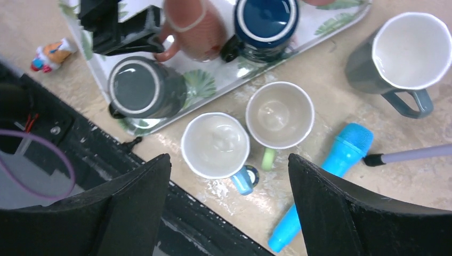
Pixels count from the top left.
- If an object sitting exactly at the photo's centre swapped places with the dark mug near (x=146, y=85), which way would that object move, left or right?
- left
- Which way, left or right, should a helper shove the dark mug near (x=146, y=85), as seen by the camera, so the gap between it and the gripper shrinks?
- right
